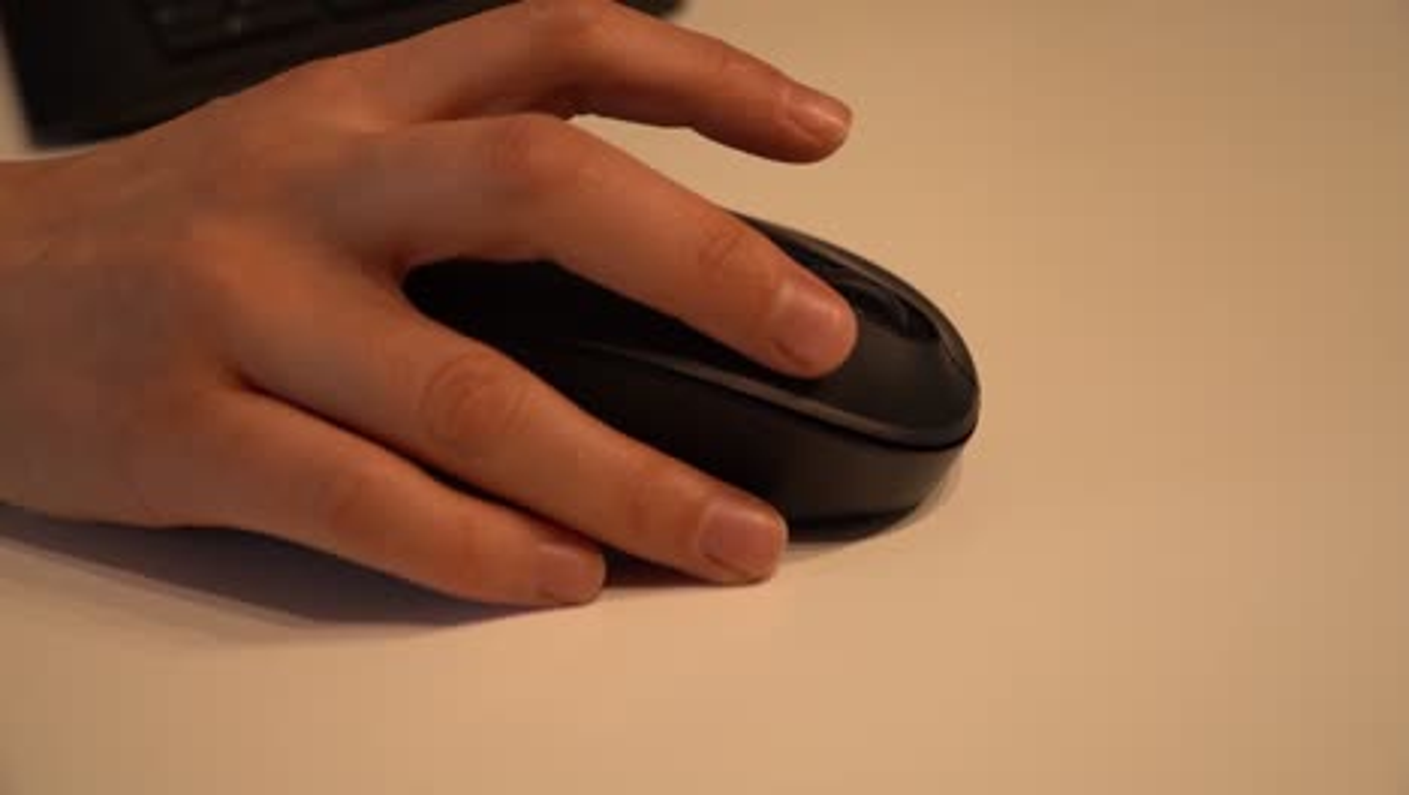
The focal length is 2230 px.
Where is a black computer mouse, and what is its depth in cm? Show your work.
Location: (742, 399)
Opposite edges: (410, 296), (970, 435)
Size in the image = sqrt((970 - 410)^2 + (435 - 296)^2) = 577 px
Physical size ≈ 8.8 cm
Depth = focal length * physical size / size in the image = 2230 * 8.8 / 577 = 34.0 cm
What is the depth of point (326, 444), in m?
0.339
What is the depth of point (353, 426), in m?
0.344
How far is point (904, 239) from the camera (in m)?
0.416
